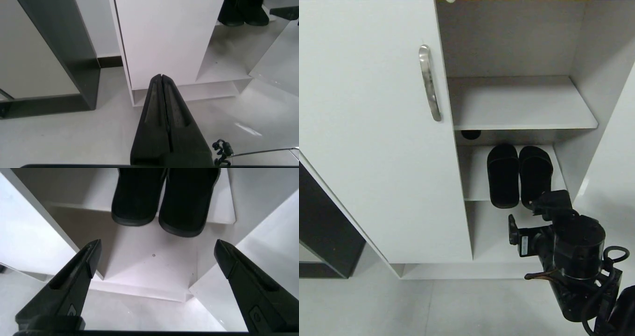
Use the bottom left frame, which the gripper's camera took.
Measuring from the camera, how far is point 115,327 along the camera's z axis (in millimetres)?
435

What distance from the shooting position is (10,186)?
12.8cm

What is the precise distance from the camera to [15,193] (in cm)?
13.6
